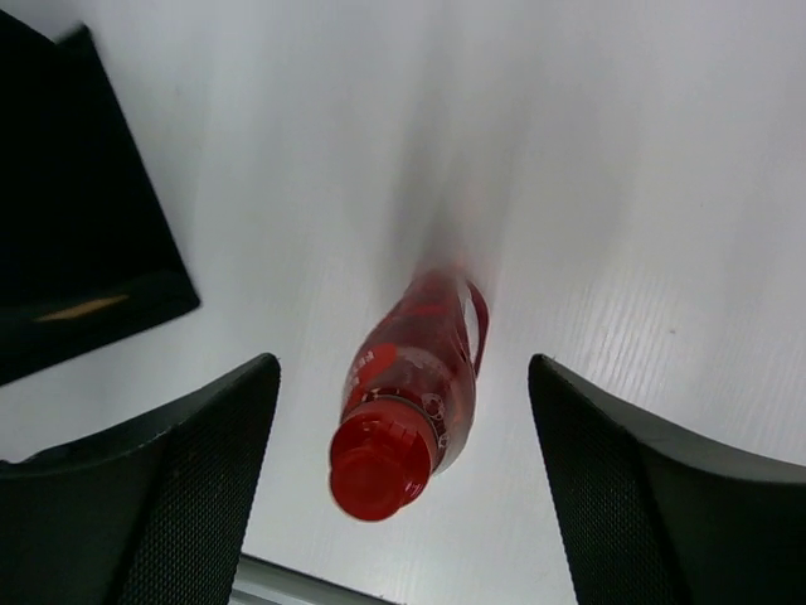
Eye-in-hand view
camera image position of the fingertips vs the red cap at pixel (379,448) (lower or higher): Higher.
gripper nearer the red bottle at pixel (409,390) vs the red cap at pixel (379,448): The red bottle.
